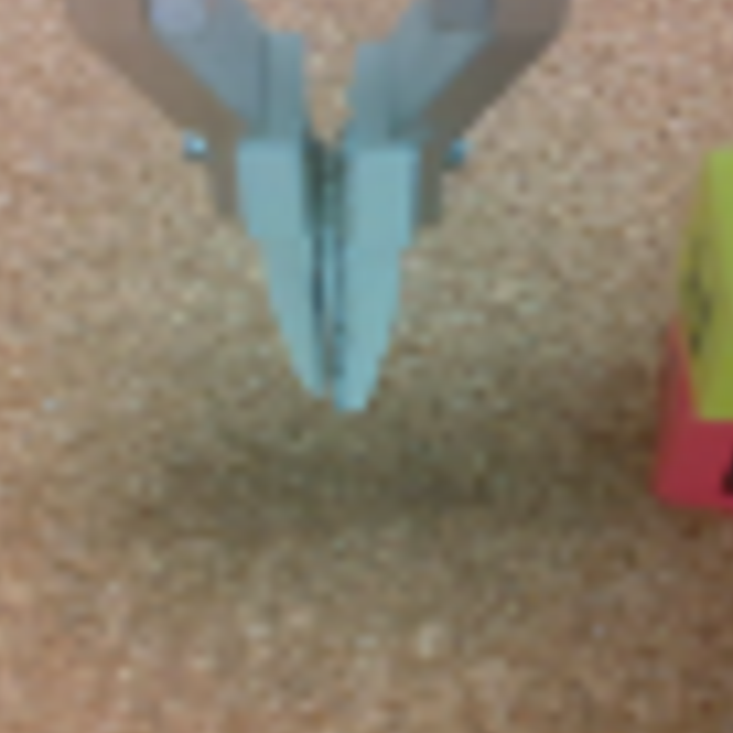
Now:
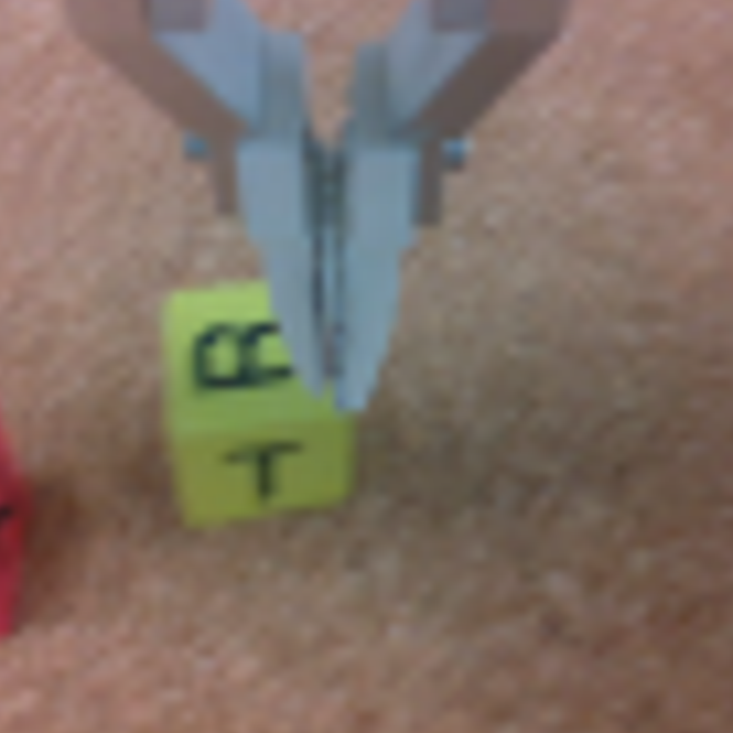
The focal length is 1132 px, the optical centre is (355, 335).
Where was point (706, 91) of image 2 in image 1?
out of view
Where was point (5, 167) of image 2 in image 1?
out of view
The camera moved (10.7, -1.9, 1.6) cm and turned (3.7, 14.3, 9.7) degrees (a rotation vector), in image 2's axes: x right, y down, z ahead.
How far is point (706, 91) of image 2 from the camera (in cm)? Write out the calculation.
In image 1: out of view, so can't triangulate
Depth ≈ 31.5 cm
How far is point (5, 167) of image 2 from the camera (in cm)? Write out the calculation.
In image 1: out of view, so can't triangulate
Depth ≈ 29.7 cm
